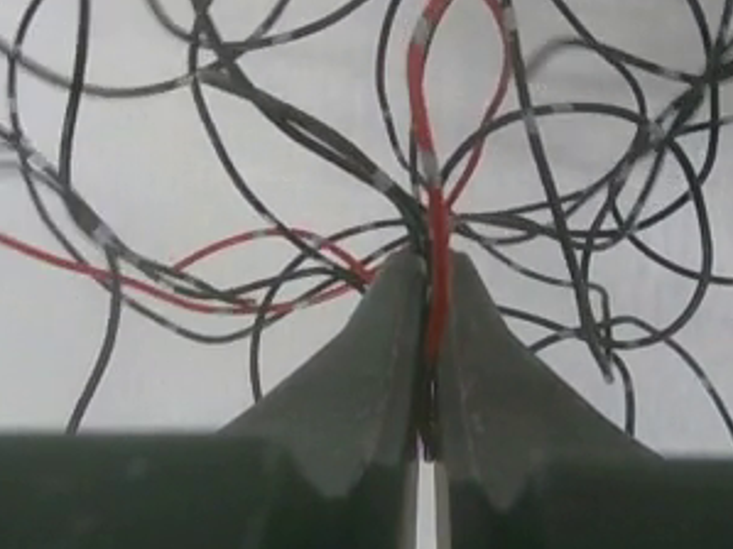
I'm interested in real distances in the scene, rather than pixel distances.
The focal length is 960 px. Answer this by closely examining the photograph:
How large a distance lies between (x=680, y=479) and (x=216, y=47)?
10.02 inches

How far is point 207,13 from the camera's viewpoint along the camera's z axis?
0.27 m

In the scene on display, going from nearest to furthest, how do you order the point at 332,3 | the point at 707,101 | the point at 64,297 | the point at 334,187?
the point at 707,101, the point at 332,3, the point at 334,187, the point at 64,297

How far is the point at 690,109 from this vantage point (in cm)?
22.0

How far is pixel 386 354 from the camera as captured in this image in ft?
0.33

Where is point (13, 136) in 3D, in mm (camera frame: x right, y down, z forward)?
(-116, -46, 315)

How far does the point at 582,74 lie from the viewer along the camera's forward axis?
8.99 inches

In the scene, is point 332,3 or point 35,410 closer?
point 332,3

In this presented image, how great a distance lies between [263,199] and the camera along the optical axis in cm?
28.3

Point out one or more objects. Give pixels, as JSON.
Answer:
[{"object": "red strand", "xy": [417, 82]}]

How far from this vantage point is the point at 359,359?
0.323 ft

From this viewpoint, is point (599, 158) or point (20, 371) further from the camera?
point (20, 371)

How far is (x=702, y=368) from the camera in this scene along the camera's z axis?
0.24 metres

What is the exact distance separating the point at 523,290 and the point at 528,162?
0.120ft

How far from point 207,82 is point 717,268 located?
0.15m

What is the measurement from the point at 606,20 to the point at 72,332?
21.2 centimetres

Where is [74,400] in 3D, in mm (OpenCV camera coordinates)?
(-103, 43, 349)

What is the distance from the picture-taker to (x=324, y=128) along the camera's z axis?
265mm
